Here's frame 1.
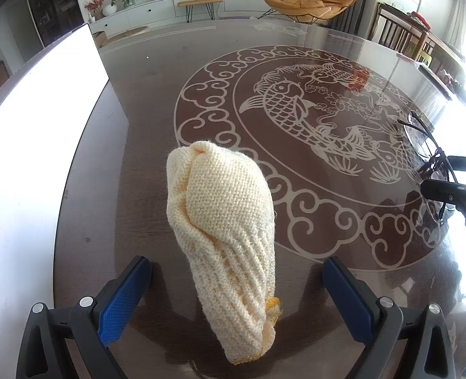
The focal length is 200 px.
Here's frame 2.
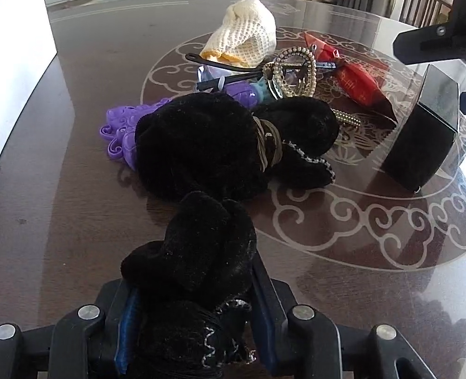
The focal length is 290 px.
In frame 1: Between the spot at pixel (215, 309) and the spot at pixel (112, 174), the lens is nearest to the spot at pixel (215, 309).
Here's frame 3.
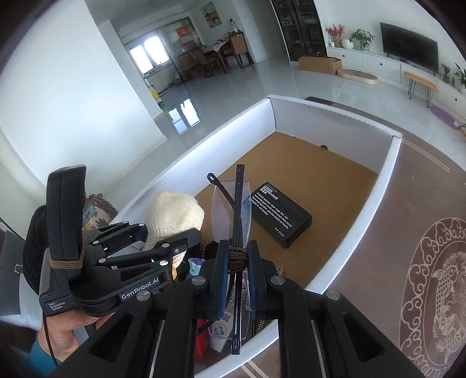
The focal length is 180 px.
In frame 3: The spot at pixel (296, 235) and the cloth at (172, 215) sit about 16.5 cm from each other.
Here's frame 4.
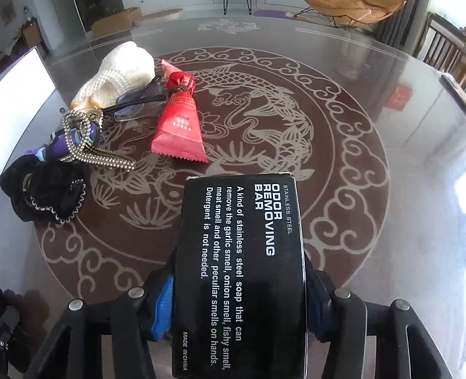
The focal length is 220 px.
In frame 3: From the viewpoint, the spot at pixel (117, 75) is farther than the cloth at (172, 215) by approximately 91.1 cm.
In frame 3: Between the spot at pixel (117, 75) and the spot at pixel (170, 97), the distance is 260.6 cm.
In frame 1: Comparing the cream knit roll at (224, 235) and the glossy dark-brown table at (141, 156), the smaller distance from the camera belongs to the cream knit roll.
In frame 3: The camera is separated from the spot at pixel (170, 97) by 339.1 cm.
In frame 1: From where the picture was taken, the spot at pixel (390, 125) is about 17.5 cm away.
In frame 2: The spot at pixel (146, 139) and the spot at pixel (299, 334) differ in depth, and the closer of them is the spot at pixel (299, 334).
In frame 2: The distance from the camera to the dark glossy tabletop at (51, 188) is 14.4 cm.
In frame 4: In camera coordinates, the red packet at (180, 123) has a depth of 14.8 cm.
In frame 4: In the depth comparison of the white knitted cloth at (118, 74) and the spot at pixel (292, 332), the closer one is the spot at pixel (292, 332).
